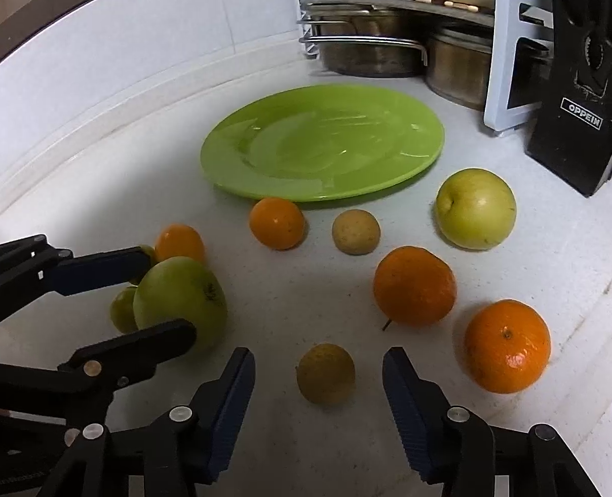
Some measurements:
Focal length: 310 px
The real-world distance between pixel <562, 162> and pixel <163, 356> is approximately 33 cm.
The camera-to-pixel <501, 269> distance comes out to 16 cm.
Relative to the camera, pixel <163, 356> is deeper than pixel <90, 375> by 3 cm.
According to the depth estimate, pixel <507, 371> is 10 cm from the camera.
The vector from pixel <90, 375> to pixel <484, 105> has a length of 42 cm.
